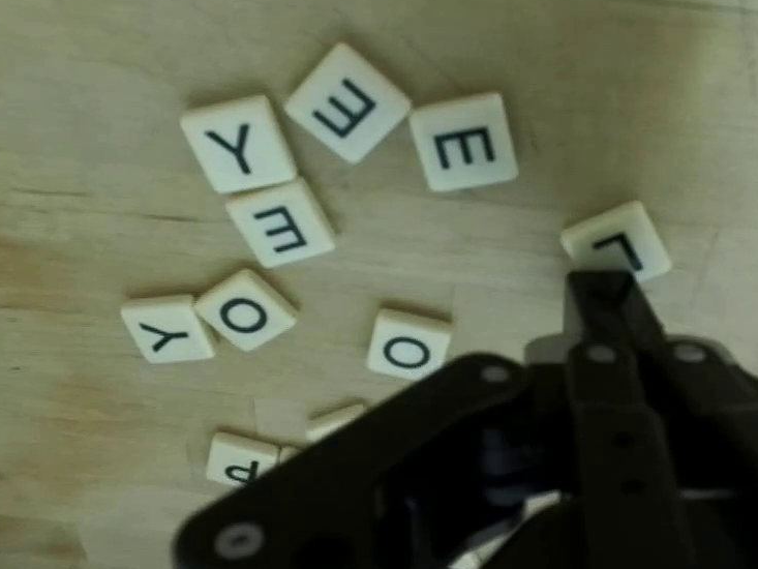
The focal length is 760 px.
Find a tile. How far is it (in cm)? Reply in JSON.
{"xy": [231, 130], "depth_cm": 15.4}
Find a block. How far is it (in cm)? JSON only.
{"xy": [345, 102], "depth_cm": 14.9}
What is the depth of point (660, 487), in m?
0.087
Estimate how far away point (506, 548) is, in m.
0.087
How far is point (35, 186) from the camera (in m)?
0.170
